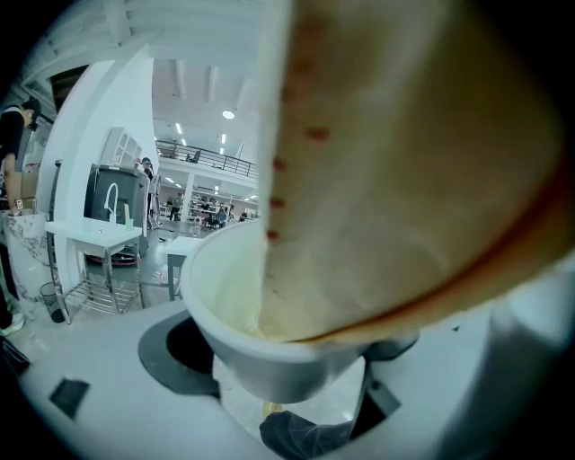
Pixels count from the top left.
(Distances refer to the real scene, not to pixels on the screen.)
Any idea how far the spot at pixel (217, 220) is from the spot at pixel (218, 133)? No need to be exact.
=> 397 centimetres
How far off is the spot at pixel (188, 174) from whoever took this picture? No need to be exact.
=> 461 centimetres
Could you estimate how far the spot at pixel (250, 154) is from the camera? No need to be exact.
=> 606 centimetres
